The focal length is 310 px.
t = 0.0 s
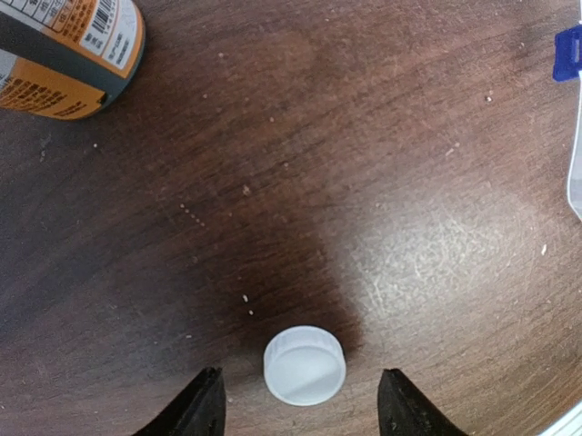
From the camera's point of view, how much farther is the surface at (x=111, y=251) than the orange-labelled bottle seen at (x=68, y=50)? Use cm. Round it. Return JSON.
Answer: {"result_cm": 5}
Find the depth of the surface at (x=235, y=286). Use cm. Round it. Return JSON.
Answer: {"result_cm": 10}
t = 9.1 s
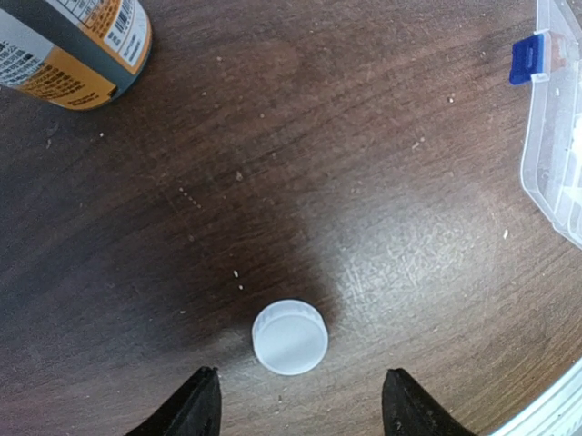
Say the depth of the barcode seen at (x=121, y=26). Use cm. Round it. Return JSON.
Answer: {"result_cm": 7}
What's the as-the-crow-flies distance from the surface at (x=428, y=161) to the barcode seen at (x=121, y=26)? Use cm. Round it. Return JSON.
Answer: {"result_cm": 13}
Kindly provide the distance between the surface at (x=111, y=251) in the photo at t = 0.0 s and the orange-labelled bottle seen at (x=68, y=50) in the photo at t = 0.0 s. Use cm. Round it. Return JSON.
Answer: {"result_cm": 7}
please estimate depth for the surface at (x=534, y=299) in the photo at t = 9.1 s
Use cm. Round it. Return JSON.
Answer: {"result_cm": 14}
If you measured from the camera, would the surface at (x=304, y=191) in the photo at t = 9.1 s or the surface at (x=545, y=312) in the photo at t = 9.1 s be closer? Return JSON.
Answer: {"result": "surface at (x=304, y=191) in the photo at t = 9.1 s"}
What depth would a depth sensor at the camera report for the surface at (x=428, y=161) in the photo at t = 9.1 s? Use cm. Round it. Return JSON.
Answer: {"result_cm": 12}
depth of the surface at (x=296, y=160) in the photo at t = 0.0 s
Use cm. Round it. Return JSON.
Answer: {"result_cm": 10}
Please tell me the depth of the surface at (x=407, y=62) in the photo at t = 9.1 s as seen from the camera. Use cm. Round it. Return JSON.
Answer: {"result_cm": 11}
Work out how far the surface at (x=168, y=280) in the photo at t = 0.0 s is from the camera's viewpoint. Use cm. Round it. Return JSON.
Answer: {"result_cm": 10}
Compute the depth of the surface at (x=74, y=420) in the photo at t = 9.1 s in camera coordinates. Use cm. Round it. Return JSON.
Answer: {"result_cm": 12}
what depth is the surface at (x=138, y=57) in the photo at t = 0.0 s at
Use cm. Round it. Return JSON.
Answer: {"result_cm": 9}
